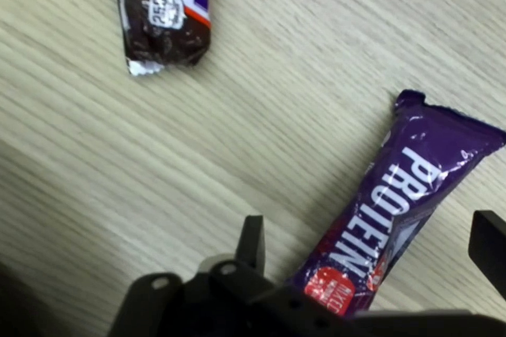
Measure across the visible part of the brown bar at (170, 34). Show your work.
True size ≈ 3.2 cm
Edges: (123, 38), (210, 31)
Apparent size = √((210 − 123)² + (38 − 31)²) = 87 px
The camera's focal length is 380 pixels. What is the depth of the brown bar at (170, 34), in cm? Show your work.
Distance from the camera = focal length × true size ÷ apparent size = 380 × 3.2 ÷ 87 = 14.0 cm
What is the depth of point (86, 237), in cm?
17.8
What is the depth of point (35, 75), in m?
0.165
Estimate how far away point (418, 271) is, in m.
0.193
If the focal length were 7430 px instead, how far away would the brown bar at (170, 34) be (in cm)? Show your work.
Distance from the camera = focal length × true size ÷ apparent size = 7430 × 3.2 ÷ 87 = 273.3 cm
